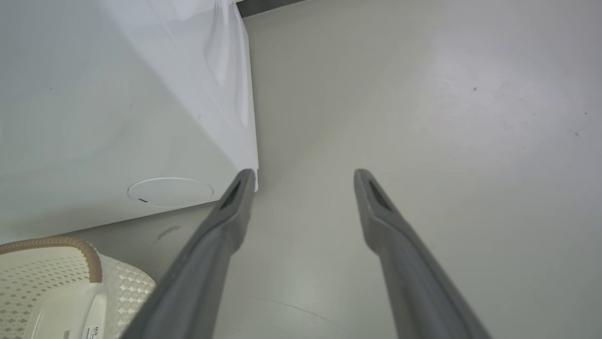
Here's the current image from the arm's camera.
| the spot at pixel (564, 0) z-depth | 0.54 m. |
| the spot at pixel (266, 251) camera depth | 0.40 m. |
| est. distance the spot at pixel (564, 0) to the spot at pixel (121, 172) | 0.97 m. |
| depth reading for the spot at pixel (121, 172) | 0.31 m. |
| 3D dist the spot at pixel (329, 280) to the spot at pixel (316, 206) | 0.12 m. |
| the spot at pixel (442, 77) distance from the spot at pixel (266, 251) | 0.48 m. |
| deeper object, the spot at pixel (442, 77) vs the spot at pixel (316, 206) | The spot at pixel (442, 77). |
